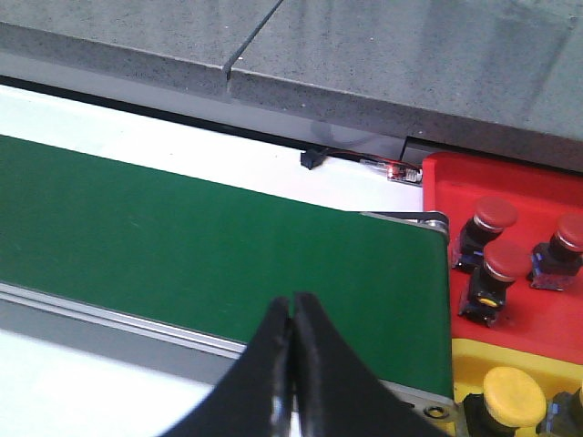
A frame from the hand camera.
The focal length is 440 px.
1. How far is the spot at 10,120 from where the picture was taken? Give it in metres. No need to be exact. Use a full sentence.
Looking through the camera, the spot at 10,120 is about 0.57 m away.
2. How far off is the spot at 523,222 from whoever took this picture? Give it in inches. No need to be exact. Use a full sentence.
In camera coordinates, the spot at 523,222 has a depth of 20 in.
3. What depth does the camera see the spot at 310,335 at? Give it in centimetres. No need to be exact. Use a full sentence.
The spot at 310,335 sits 9 cm from the camera.
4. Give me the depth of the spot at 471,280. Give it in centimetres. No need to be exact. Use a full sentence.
In this image, the depth of the spot at 471,280 is roughly 40 cm.
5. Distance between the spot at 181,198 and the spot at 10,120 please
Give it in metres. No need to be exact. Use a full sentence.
Taking depth into account, the spot at 181,198 and the spot at 10,120 are 0.33 m apart.
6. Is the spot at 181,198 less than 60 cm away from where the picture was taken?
yes
